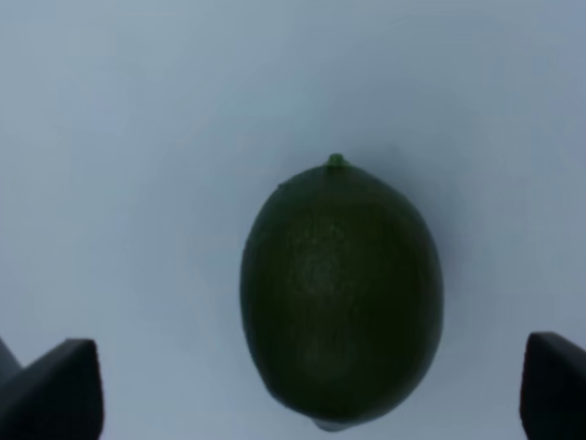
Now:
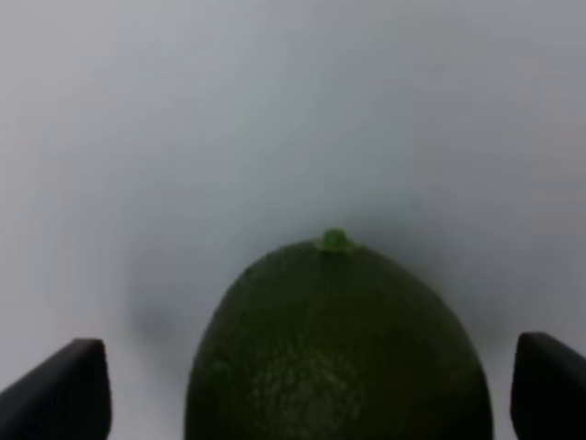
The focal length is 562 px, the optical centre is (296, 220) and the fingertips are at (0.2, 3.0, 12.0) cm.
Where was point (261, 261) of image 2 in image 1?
[289, 179]
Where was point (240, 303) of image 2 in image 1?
[276, 198]
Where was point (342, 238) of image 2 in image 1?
[341, 159]
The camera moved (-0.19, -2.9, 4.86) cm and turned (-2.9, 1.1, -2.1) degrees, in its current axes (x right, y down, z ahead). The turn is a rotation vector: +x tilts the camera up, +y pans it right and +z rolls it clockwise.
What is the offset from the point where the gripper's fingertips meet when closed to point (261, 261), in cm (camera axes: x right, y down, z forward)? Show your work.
Match in image 1: (289, 179)
Lens distortion: small
With the camera's turn undone = (289, 179) rotated by (2.9, -1.1, 2.1) degrees = (280, 150)
Parallax in y = 150 − 261 = -111 px
Pixels from centre = 150 − 220 = -70 px
Depth = (focal length × move down − pixels from centre × move ahead) / parallax = (562 × (-2.9) − (-70) × 4.86) / (-111) = (-1629.8 − (-340.2)) / (-111) = -1289.6 / (-111) = 11.6 cm
Right of the camera = (x − centre x) × depth / focal length = (261 − 296) × 11.6 / 562 = -0.7 cm
Down from the camera = (y − centre y) × depth / focal length = (261 − 220) × 11.6 / 562 = 0.8 cm
From the fingertips = (right, down, depth) − fingertips = (-0.7, 0.8, 11.6) − (0.2, 3.0, 12.0) = (-0.9, -2.2, -0.4) cm
Between the fingers? no
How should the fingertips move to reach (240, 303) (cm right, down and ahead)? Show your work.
Match in image 1: (276, 198)
Lens distortion: small
With the camera's turn undone = (276, 198) rotated by (2.9, -1.1, 2.1) degrees = (266, 168)
Parallax in y = 168 − 303 = -135 px
Pixels from centre = 168 − 220 = -52 px
Depth = (focal length × move down − pixels from centre × move ahead) / parallax = (562 × (-2.9) − (-52) × 4.86) / (-135) = (-1629.8 − (-252.72)) / (-135) = -1377.08 / (-135) = 10.2 cm
Right of the camera = (x − centre x) × depth / focal length = (240 − 296) × 10.2 / 562 = -1.0 cm
Down from the camera = (y − centre y) × depth / focal length = (303 − 220) × 10.2 / 562 = 1.5 cm
From the fingertips = (right, down, depth) − fingertips = (-1.0, 1.5, 10.2) − (0.2, 3.0, 12.0) = (-1.2, -1.5, -1.8) cm
Between the fingers? no
